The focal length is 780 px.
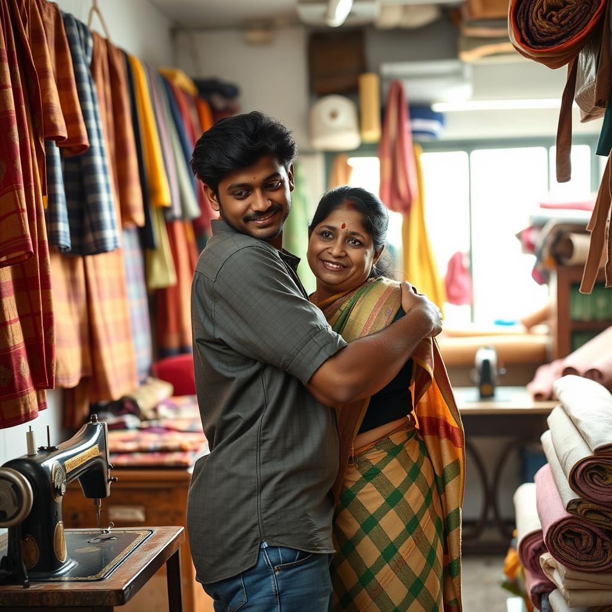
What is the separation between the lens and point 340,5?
133 inches

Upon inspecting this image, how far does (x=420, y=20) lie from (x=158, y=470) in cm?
301

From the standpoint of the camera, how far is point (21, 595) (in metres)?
1.52

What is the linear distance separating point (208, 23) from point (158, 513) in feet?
10.3

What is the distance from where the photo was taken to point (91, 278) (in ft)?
9.45

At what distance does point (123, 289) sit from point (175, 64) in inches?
87.0

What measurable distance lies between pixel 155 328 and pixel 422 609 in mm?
2559

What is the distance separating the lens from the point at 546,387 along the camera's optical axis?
12.5 feet

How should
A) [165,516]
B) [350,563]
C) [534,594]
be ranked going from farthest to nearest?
[165,516]
[534,594]
[350,563]

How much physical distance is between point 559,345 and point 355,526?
2.58m

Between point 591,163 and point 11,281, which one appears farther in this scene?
point 591,163

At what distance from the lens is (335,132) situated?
4.54 meters

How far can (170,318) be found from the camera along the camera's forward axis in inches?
154

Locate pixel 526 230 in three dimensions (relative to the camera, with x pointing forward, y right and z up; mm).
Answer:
(4156, 1173, 401)

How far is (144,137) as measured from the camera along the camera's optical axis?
11.1 feet

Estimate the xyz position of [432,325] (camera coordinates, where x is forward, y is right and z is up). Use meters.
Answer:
(1.72, 0.28, -0.04)

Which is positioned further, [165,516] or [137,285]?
[137,285]

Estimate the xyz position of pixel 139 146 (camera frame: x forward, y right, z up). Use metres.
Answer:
(3.34, -0.71, 0.68)

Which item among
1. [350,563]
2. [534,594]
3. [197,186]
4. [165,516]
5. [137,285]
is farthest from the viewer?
[197,186]

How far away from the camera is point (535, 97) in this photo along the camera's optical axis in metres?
4.58

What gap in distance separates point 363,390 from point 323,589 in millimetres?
406

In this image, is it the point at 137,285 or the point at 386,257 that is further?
the point at 137,285

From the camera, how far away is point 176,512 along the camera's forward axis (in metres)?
2.85
